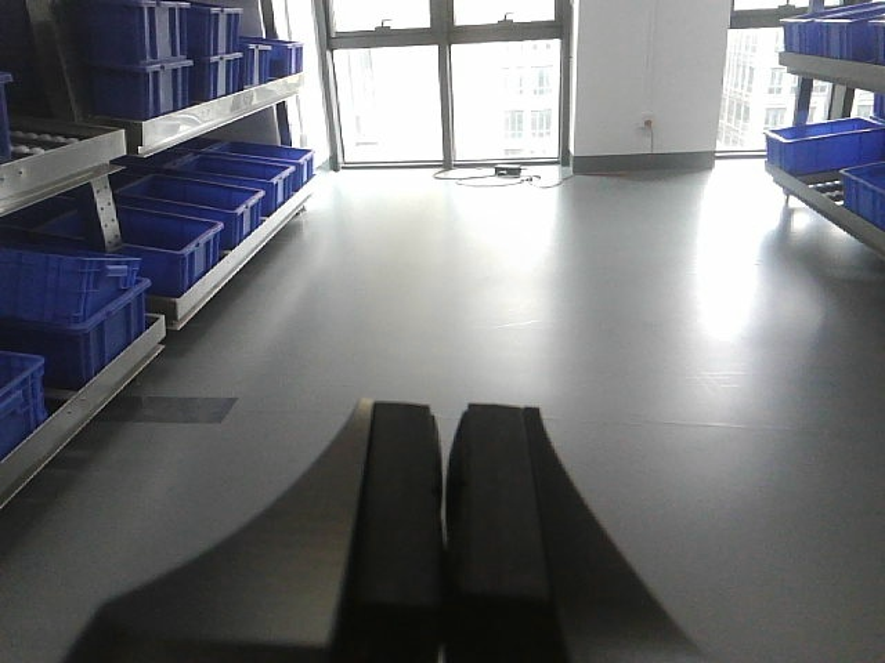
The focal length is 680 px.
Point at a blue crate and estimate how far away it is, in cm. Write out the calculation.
Pixel: (22, 408)
Opposite edges: (23, 354), (23, 439)
Size in pixels = 439 - 354 = 85 px
Real size ~ 18.4 cm
Depth = focal length * real size / size in pixels = 680 * 18.4 / 85 = 147.2 cm
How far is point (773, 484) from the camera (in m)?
1.556
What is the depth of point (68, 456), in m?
1.749
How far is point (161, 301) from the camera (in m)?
2.023
